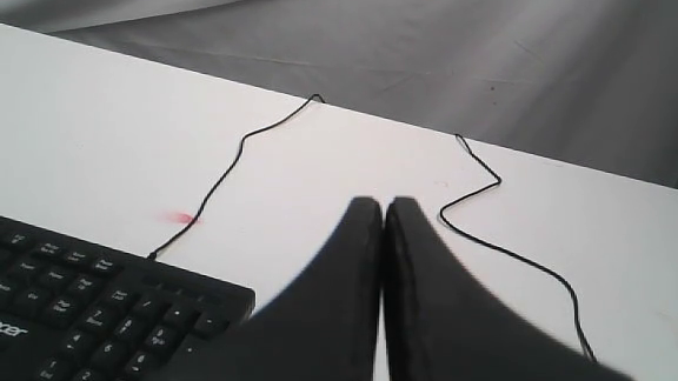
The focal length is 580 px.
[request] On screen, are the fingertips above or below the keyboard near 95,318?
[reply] above
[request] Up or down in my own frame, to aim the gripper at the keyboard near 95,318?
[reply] down
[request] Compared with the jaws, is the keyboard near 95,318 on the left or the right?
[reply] left
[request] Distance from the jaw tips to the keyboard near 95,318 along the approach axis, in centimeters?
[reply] 16.8 centimeters
